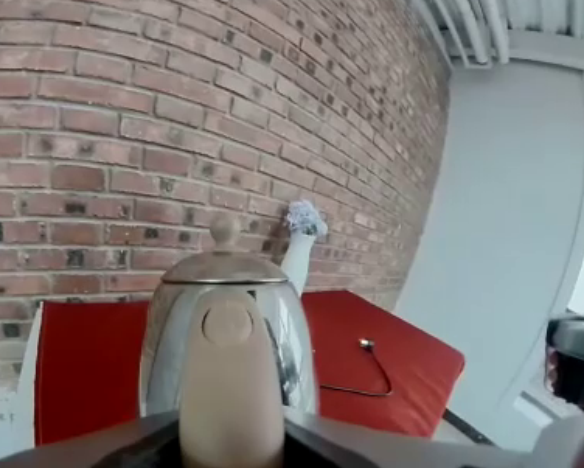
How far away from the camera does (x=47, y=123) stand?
289 mm

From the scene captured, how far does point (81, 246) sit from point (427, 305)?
2.094 m

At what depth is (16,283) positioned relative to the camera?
0.875 feet

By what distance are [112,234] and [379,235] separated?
1.228m

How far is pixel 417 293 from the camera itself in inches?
70.84

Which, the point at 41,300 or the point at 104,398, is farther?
the point at 41,300

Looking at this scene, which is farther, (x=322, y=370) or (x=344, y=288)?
(x=344, y=288)

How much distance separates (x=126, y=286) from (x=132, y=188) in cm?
23.6

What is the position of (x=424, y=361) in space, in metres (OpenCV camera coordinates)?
(0.414, 0.347, 0.619)

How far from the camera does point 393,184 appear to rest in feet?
4.175

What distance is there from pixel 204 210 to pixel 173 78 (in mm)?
321

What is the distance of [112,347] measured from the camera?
0.291 m

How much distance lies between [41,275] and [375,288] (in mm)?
1574

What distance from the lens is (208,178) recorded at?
56.4 centimetres

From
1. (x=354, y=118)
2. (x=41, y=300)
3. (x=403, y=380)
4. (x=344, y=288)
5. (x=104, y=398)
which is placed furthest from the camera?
(x=344, y=288)

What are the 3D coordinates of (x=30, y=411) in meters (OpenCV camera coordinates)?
(-0.307, 0.203, 0.112)

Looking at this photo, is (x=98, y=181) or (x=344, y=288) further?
(x=344, y=288)

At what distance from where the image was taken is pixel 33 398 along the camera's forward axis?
0.129 m

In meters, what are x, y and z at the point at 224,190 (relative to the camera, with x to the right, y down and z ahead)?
(-0.171, -0.118, 0.604)

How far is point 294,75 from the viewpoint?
686mm

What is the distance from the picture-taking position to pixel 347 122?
89.5 centimetres

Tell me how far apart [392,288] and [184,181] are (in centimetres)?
160.1

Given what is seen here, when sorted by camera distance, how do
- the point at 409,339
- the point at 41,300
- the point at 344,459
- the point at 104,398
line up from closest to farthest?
the point at 344,459
the point at 104,398
the point at 41,300
the point at 409,339
